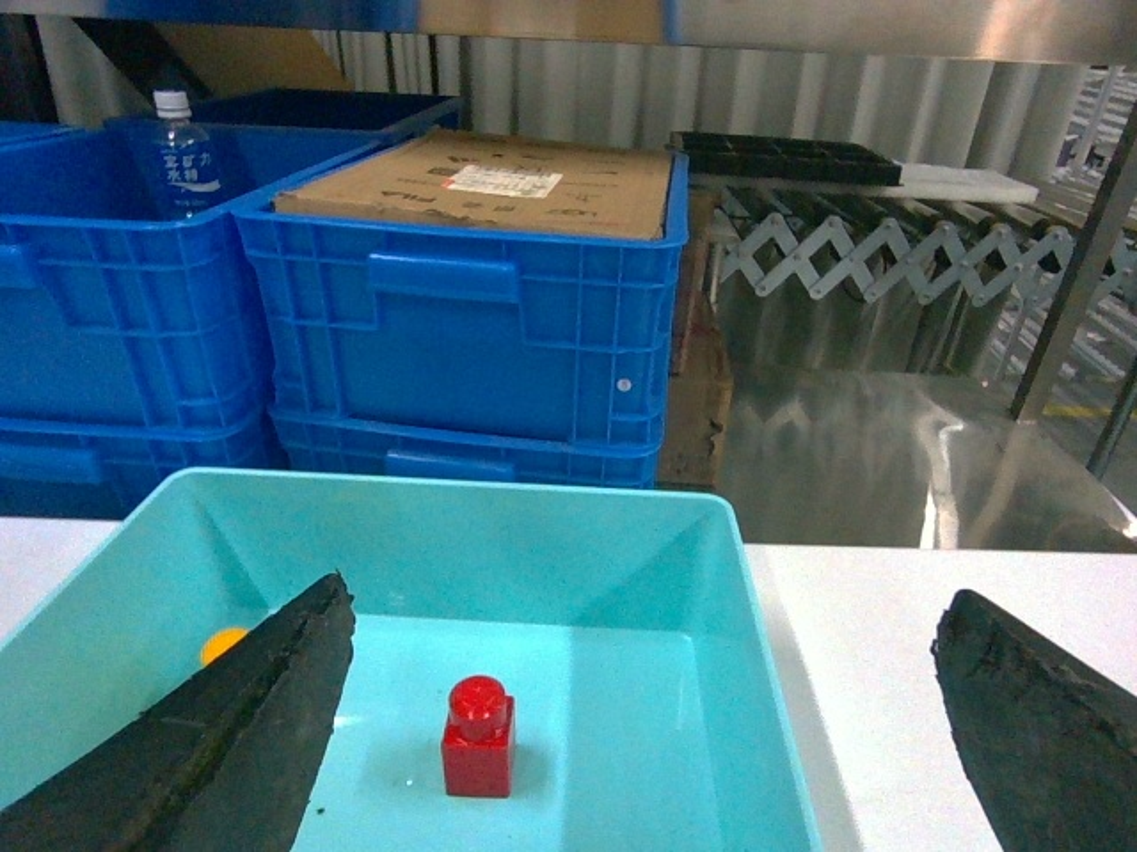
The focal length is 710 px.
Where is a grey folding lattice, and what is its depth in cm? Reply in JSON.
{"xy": [887, 249], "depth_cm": 137.0}
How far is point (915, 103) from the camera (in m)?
1.771
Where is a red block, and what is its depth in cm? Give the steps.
Pixel: (478, 735)
Endpoints: (475, 795), (479, 674)
Apparent size = sqrt((479 - 475)**2 + (795 - 674)**2) = 121 px
Actual size ~ 6.0 cm
Depth = focal length * actual size / apparent size = 710 * 6.0 / 121 = 35.2 cm
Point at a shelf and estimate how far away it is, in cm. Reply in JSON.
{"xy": [1075, 267], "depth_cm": 114.0}
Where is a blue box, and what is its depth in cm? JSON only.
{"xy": [445, 533], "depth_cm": 41.2}
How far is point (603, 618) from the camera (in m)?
0.436
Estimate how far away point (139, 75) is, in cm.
119.9
